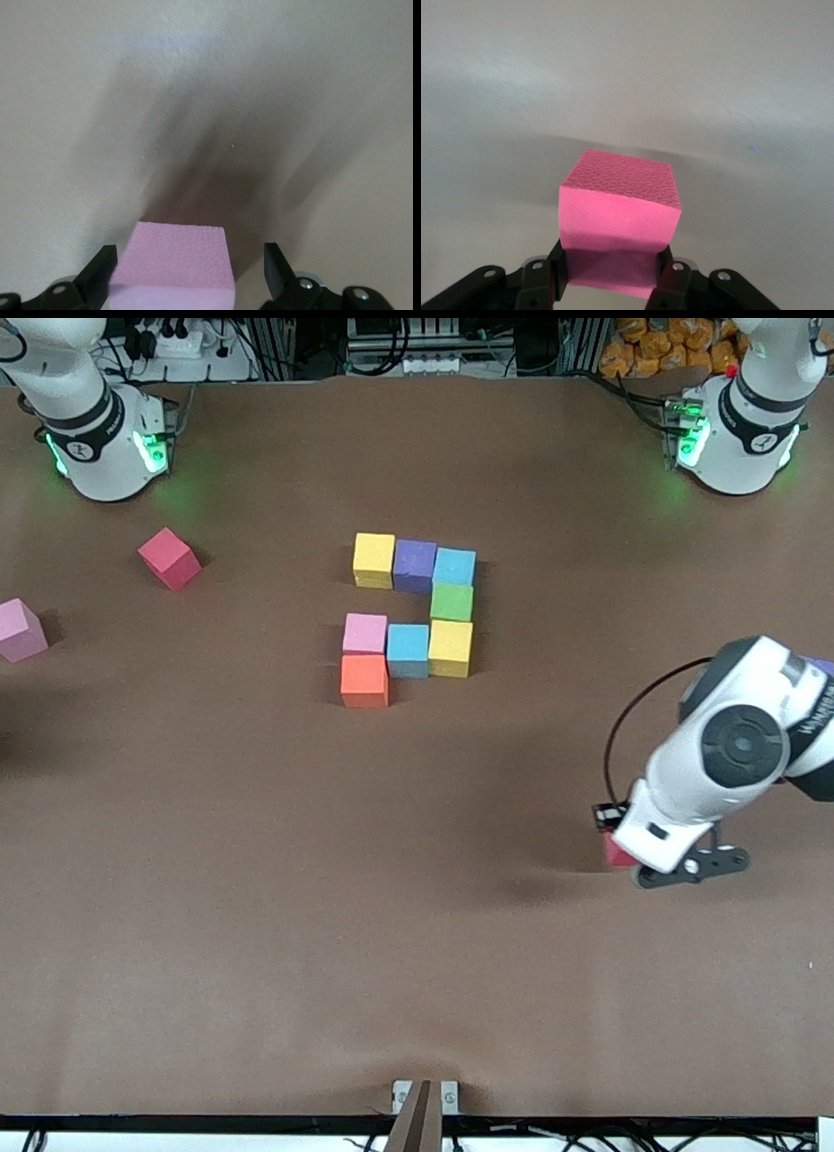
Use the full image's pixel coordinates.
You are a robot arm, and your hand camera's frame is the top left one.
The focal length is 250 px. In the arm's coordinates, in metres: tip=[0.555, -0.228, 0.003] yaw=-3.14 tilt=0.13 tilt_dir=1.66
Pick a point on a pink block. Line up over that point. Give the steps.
Pink block: pixel (175, 261)
Going straight down, the gripper lands at: (191, 246)
Offset right in the picture ≈ -0.007 m
Offset up in the picture ≈ 0.013 m (as if seen from straight overhead; perspective puts the point's pixel below the landing spot)
Picture right, in the arm's axes = (cos(yaw), sin(yaw)) = (cos(-3.14), sin(-3.14)) = (-1.000, -0.002)
Picture up, in the arm's axes = (-sin(yaw), cos(yaw)) = (0.002, -1.000)
Move = offset right · picture right + offset up · picture up = -0.007 · (-1.000, -0.002) + 0.013 · (0.002, -1.000) = (0.007, -0.013) m
New position = tip + move = (0.555, -0.228) + (0.007, -0.013) = (0.562, -0.241) m
Length of the move = √(0.007² + (-0.013)²) = 0.015 m
Lined up before moving (within 0.02 m)? 0.015 < 0.02, so yes
